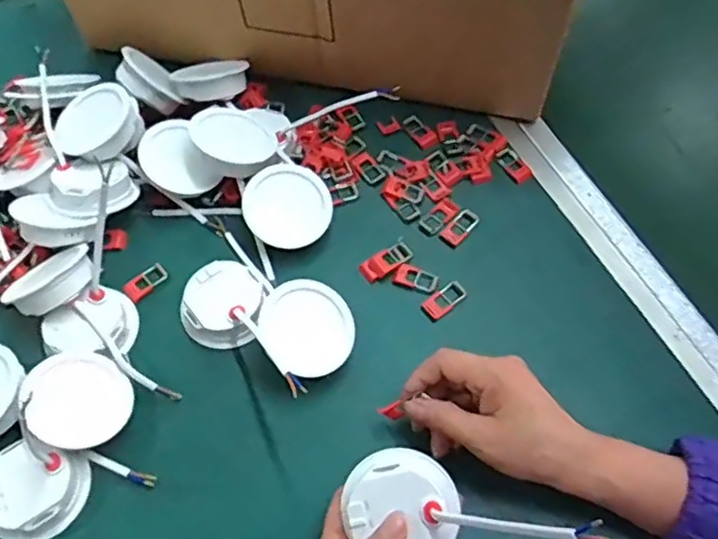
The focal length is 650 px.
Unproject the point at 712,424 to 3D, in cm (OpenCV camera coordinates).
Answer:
(25.7, 11.3, 47.6)

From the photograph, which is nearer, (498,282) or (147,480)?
(147,480)

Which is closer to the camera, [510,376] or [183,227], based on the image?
[510,376]

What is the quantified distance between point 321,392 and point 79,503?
186 millimetres

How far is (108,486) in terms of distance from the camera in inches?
18.33

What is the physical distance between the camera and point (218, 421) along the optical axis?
0.49 m

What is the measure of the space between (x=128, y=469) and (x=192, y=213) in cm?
21.9

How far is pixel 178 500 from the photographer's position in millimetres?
467

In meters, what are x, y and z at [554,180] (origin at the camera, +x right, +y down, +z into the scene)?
(0.176, -0.080, 0.588)

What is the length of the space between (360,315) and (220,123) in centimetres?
20.8

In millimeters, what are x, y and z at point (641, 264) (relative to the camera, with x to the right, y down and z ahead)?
(234, -4, 543)

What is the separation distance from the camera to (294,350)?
19.06 inches

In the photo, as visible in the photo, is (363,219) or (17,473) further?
(363,219)

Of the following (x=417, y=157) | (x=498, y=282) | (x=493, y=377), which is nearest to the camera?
(x=493, y=377)

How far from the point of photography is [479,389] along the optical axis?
42.7 centimetres

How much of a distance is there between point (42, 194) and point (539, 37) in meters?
0.44

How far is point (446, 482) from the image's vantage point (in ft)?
1.32

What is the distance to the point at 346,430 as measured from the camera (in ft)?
1.58

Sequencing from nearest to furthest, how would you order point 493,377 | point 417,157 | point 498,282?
point 493,377
point 498,282
point 417,157

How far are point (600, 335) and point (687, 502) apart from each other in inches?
5.95

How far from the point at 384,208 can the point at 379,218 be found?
0.035 ft

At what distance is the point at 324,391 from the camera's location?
0.49 meters

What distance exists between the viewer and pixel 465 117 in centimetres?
62.6
